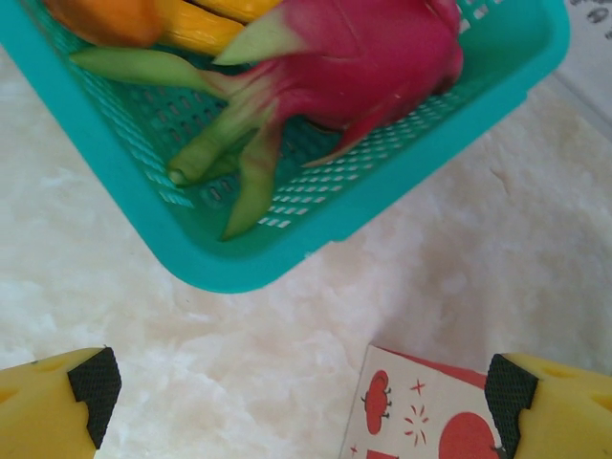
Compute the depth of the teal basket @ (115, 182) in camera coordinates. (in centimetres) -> 13.5 cm.
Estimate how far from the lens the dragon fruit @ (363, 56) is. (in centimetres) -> The camera is 18.6 cm from the dragon fruit @ (363, 56).
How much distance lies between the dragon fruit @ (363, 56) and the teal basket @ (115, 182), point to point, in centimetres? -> The distance is about 13.0 cm.
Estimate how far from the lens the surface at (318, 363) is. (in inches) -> Close to 10.2 in.
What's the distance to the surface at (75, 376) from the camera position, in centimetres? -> Looks like 7.8 cm.
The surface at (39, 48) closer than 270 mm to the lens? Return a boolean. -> True
